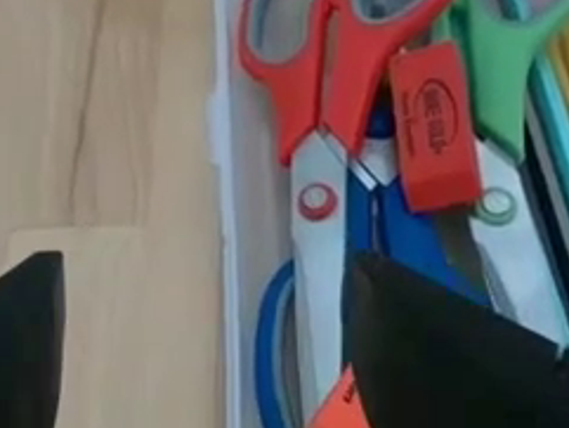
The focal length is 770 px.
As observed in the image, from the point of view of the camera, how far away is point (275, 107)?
250 millimetres

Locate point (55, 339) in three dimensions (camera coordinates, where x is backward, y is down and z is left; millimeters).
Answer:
(-92, 16, 28)

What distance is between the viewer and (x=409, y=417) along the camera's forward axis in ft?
0.30

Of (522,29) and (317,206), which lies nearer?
(317,206)

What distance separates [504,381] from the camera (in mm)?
75

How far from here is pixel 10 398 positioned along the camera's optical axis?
0.07m

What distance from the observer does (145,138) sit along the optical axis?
0.842 feet

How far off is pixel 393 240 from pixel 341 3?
0.08m

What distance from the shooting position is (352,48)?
0.804 ft

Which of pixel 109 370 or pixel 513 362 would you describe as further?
pixel 109 370

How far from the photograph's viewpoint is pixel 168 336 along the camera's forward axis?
0.23 metres

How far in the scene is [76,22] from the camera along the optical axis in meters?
0.28

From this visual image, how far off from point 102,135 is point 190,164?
0.03m

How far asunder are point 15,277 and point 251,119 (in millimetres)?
164

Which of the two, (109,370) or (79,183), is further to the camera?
(79,183)

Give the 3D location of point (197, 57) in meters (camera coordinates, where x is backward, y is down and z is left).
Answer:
(-0.273, -0.056, 0.032)

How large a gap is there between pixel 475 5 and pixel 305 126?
68 millimetres

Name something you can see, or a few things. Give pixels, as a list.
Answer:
- clear box (249, 216)
